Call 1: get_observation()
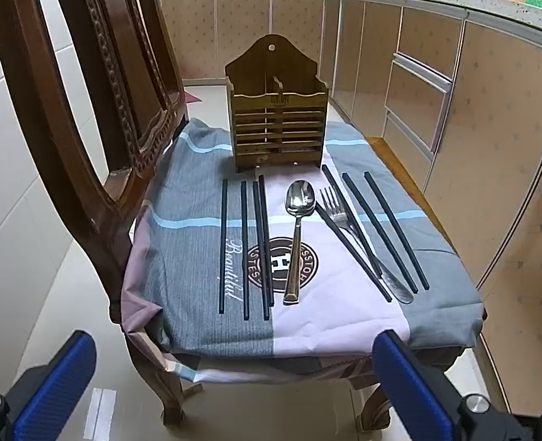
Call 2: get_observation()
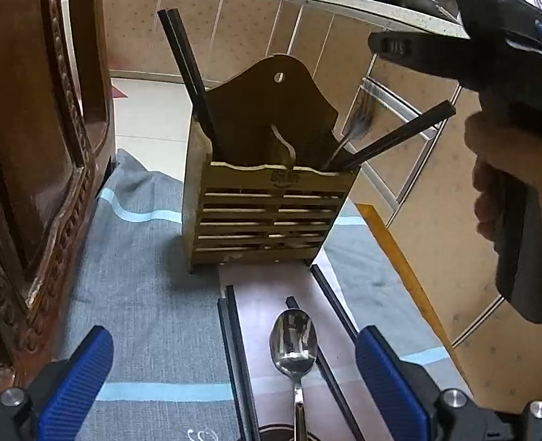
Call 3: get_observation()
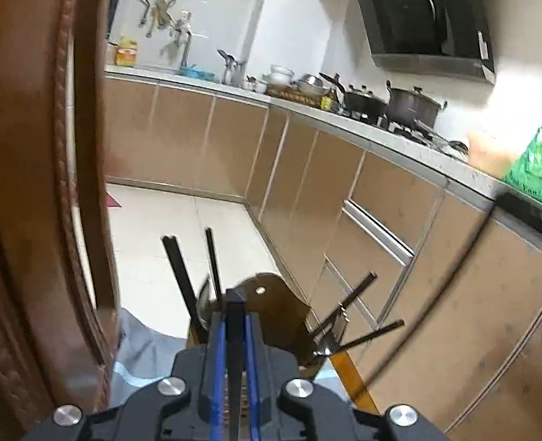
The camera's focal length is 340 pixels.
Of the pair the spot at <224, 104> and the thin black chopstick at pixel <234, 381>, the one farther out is the spot at <224, 104>.
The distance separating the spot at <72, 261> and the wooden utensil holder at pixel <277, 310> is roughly 23 centimeters.
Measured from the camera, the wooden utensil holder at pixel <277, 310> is 37 centimeters away.
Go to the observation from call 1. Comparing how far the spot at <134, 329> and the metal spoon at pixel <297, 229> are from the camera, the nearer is the spot at <134, 329>.
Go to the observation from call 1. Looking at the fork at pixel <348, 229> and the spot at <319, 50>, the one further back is the spot at <319, 50>.
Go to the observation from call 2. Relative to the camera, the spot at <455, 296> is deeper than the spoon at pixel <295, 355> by 42 centimeters.
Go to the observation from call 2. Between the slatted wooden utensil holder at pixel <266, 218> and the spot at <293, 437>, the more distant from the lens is the slatted wooden utensil holder at pixel <266, 218>.
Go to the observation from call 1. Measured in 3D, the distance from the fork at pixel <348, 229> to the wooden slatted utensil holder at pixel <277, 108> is 20 centimeters.
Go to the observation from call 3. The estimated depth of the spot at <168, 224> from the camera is 181 centimeters.
